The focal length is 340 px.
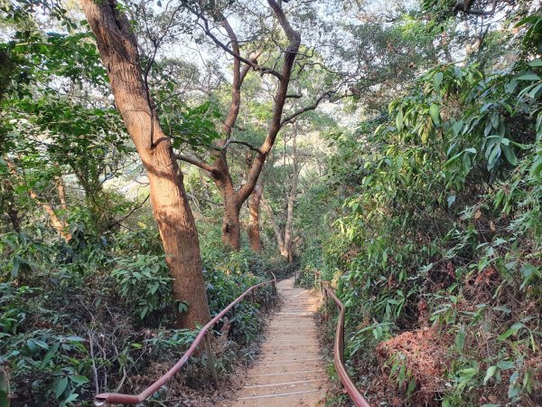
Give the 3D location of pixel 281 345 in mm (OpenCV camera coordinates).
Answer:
(186, 2544, 6012)

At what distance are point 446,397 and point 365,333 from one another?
1.90 meters

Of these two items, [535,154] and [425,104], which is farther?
[425,104]

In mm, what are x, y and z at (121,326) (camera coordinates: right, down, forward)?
(-1567, 1292, 3523)

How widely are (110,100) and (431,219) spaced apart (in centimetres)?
634

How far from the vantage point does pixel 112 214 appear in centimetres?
521

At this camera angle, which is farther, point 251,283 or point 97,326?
point 251,283

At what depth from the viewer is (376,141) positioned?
5.09 meters

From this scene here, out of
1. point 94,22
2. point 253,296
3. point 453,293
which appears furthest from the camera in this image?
point 253,296

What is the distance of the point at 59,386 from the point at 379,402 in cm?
248

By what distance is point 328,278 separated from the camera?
29.9 feet

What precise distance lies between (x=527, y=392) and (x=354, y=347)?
236 centimetres

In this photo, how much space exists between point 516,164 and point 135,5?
405 centimetres

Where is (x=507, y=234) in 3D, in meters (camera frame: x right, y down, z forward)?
(1.89, 0.25, 2.69)

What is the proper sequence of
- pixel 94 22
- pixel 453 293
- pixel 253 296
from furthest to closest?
pixel 253 296, pixel 94 22, pixel 453 293

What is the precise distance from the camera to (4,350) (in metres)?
2.39

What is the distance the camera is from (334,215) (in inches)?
385

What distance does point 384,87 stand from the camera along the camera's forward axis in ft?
27.2

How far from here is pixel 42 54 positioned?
4.63 meters

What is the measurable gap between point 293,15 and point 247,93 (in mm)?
8320

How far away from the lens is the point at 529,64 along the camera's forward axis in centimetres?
198

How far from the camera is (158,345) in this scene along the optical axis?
3.62 metres

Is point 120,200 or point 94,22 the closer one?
point 94,22
